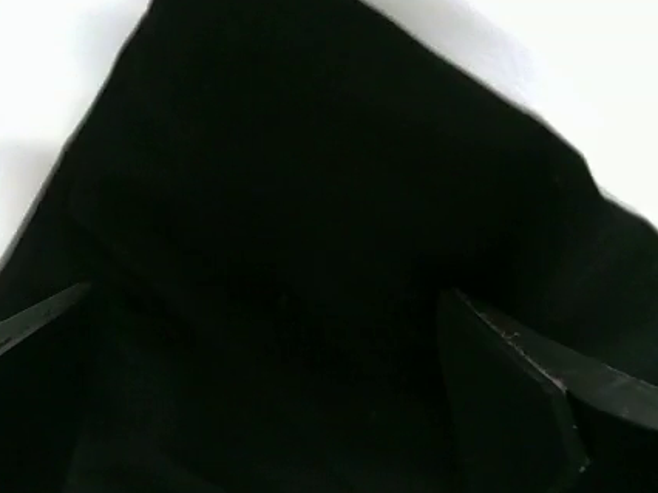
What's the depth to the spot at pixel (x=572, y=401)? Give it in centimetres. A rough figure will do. The camera sees the spot at pixel (x=572, y=401) at a depth of 8 cm.
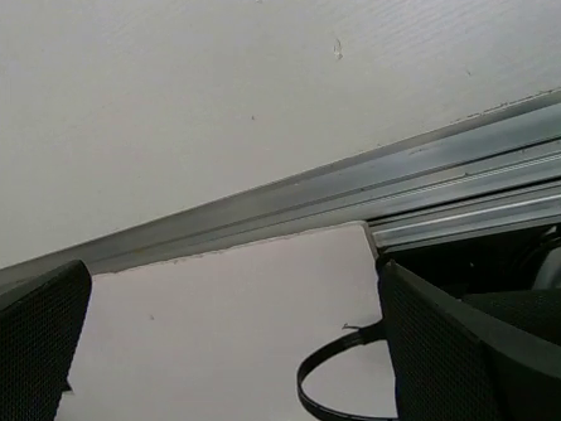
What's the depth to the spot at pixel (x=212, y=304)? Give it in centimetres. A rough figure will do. The camera sees the spot at pixel (x=212, y=304) at a depth of 37 cm.
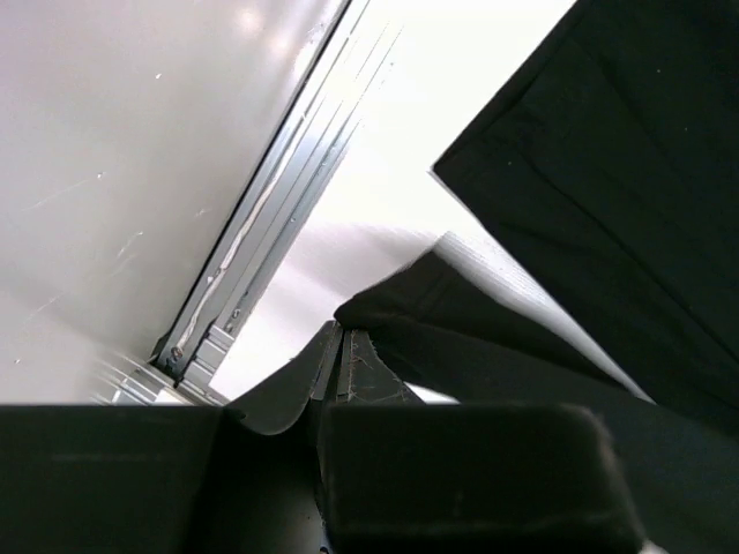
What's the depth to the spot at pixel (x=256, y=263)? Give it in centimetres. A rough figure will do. The camera sees the spot at pixel (x=256, y=263) at a depth of 40 cm.
